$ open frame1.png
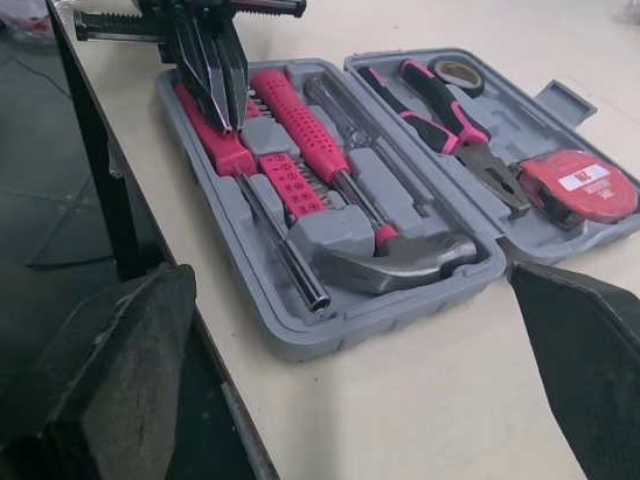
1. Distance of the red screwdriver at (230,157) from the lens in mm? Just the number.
229
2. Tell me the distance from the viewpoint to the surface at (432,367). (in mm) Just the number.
193
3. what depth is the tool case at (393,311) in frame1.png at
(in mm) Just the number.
187
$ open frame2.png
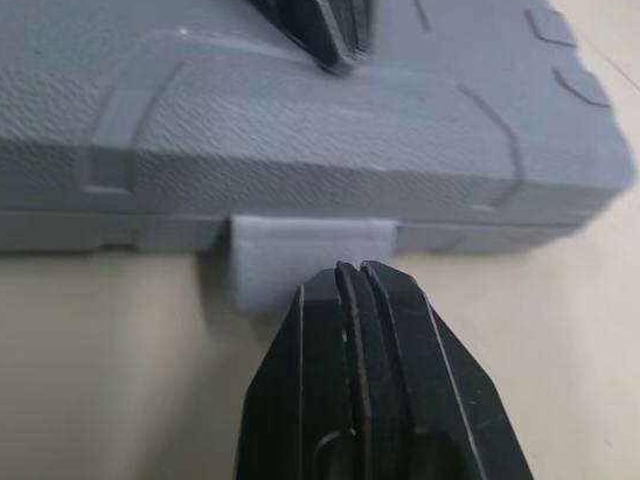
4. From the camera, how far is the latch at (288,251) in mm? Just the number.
93
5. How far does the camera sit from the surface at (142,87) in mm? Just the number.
80
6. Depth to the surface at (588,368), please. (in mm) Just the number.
142
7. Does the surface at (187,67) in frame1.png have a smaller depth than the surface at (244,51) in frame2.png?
no
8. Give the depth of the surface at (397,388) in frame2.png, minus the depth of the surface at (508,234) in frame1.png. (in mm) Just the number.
-166
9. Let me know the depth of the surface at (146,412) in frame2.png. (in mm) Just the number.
92
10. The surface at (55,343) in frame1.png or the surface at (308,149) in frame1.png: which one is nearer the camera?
surface at (55,343) in frame1.png
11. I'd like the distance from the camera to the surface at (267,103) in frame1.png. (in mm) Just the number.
281
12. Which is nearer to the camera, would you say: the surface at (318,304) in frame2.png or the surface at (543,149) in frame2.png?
surface at (318,304) in frame2.png
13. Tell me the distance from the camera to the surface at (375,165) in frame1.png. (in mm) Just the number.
253
